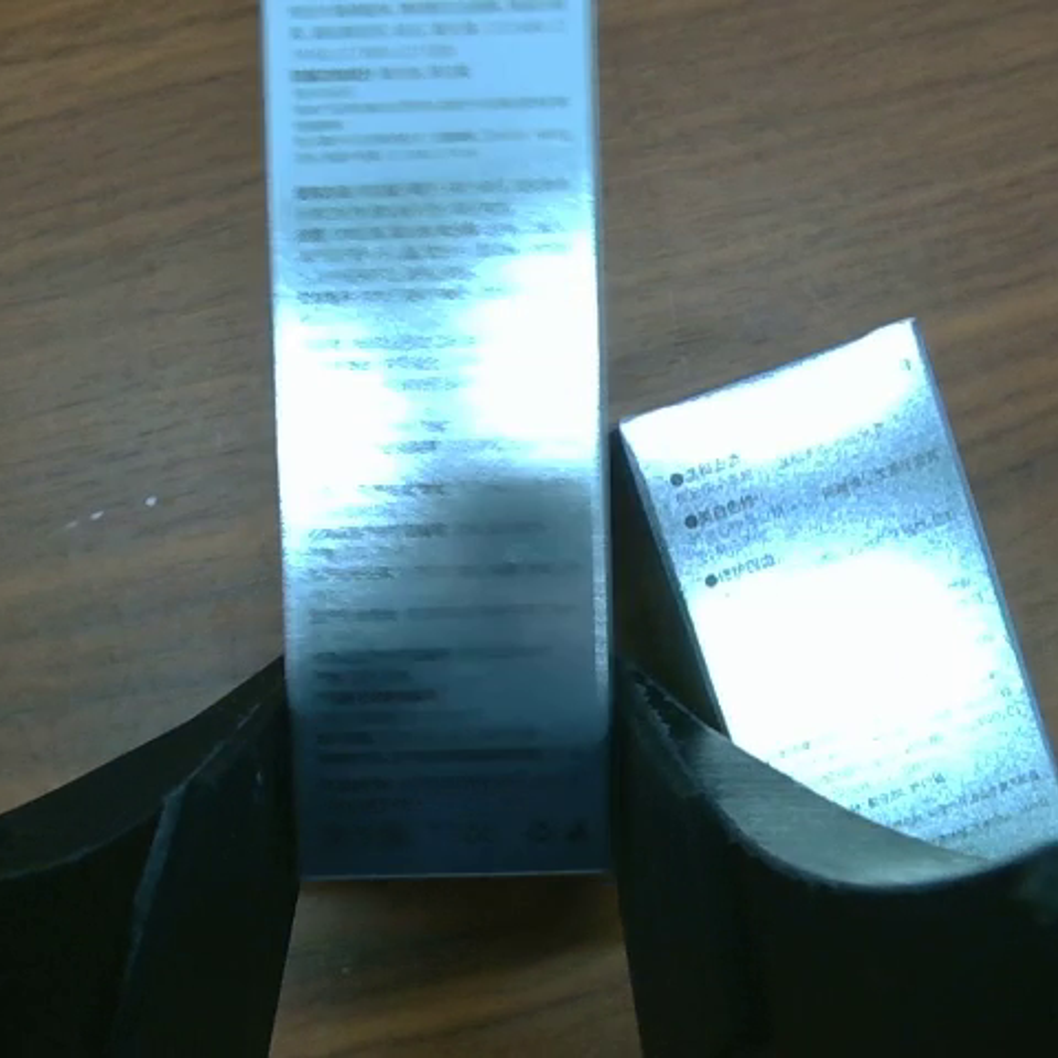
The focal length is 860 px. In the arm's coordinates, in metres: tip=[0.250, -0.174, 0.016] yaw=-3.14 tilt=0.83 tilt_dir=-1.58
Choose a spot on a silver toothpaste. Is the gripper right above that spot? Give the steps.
Silver toothpaste: pixel (439, 419)
Spot straight below the gripper: (460, 678)
Gap right in the image ≈ -0.002 m
Gap up in the image ≈ 0.040 m
Image right, in the arm's axes = (cos(yaw), sin(yaw)) = (cos(-3.14), sin(-3.14)) = (-1.000, -0.002)
Image up, in the arm's axes = (-sin(yaw), cos(yaw)) = (0.002, -1.000)
Move = gap right * image right + gap up * image up = -0.002 * (-1.000, -0.002) + 0.040 * (0.002, -1.000) = (0.002, -0.040) m
New position = tip + move = (0.250, -0.174) + (0.002, -0.040) = (0.252, -0.214) m
Distance to move = sqrt(0.002^2 + (-0.040)^2) = 0.040 m
Lined up (within 0.02 m)? 0.040 >= 0.02, so no
